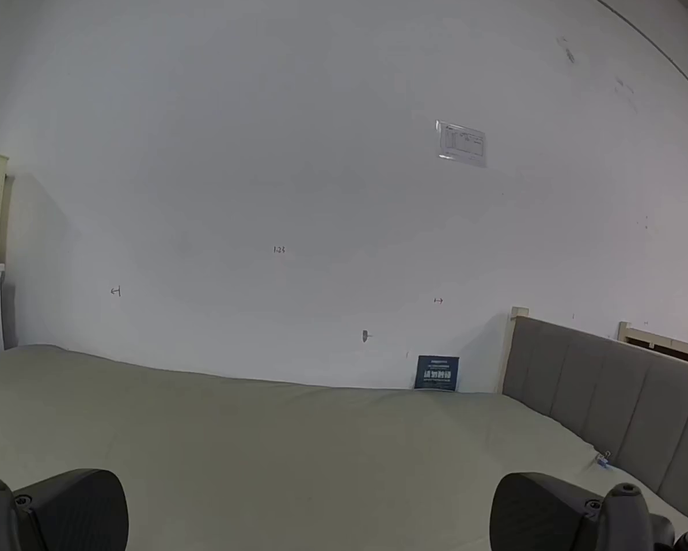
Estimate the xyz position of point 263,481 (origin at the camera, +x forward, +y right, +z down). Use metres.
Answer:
(0.498, -0.141, 0.370)

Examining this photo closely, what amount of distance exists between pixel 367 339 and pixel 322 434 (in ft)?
1.624

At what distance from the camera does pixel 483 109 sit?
1.222 meters

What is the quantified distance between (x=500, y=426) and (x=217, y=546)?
786mm

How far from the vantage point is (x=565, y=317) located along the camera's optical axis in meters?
1.291

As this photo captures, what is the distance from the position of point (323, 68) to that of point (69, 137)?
1.108m

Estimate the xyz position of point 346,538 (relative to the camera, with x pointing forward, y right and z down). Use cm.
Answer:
(38.2, 1.3, 38.8)

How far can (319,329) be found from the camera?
1.148 meters

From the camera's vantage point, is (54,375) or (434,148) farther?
(434,148)

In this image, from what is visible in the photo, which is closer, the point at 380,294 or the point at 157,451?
the point at 157,451

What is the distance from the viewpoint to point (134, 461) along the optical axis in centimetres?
46.2

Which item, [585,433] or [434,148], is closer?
[585,433]

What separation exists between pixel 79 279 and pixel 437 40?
1.812m

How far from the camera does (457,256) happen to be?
1.210 m

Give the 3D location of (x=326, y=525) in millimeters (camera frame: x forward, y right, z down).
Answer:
(405, -20, 383)

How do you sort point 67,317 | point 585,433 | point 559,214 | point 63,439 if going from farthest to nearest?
point 559,214 > point 67,317 > point 585,433 > point 63,439

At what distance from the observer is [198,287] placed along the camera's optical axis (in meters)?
1.090

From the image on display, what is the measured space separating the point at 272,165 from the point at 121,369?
0.895m

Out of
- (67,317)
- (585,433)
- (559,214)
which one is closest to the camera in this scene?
(585,433)

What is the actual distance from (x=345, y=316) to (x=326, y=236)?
0.289 metres

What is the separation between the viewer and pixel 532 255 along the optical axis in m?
1.257

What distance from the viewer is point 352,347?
1.164m

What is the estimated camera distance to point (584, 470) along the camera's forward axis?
52.8 cm
